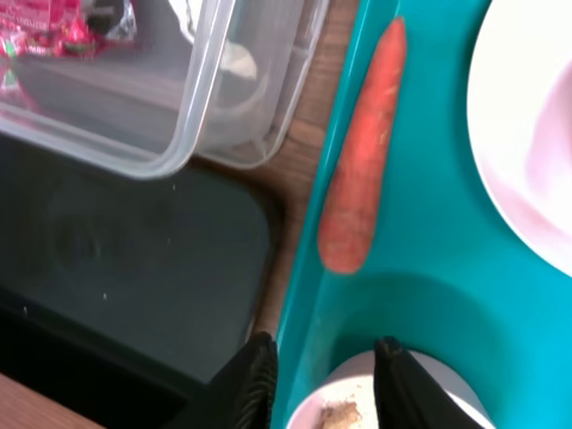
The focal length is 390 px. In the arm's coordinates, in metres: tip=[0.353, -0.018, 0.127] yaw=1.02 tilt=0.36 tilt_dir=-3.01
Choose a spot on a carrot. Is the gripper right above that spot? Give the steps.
Carrot: pixel (350, 209)
Spot straight below the gripper: (374, 243)
Error right in the picture ≈ -0.011 m
Error up in the picture ≈ 0.019 m
Picture right, in the arm's axes = (cos(yaw), sin(yaw)) = (cos(1.02), sin(1.02)) = (0.523, 0.852)
Picture up, in the arm's axes = (-sin(yaw), cos(yaw)) = (-0.852, 0.523)
Move = error right × picture right + error up × picture up = -0.011 × (0.523, 0.852) + 0.019 × (-0.852, 0.523) = (-0.022, 0.001) m
Goal = tip + move = (0.353, -0.018) + (-0.022, 0.001) = (0.331, -0.017) m
Length of the move = √((-0.022)² + 0.001²) = 0.022 m
Lined up (within 0.02 m)? 0.022 ≥ 0.02, so no
